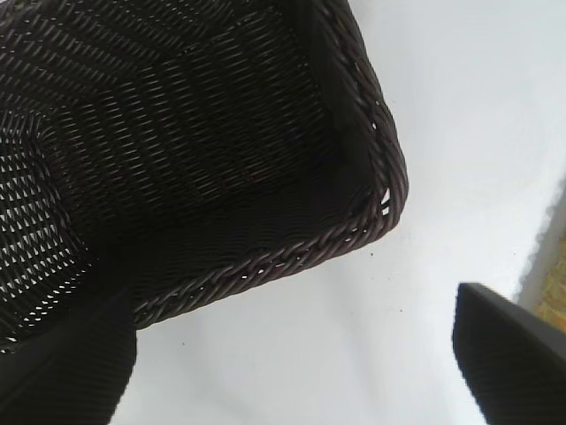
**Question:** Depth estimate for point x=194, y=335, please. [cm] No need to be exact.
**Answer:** 33 centimeters

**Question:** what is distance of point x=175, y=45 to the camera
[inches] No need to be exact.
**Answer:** 12 inches

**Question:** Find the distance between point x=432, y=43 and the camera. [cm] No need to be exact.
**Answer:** 30 centimeters

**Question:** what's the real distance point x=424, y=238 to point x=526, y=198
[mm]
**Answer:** 68 millimeters

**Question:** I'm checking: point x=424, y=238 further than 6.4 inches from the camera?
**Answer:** Yes

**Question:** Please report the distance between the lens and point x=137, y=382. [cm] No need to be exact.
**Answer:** 34 centimeters

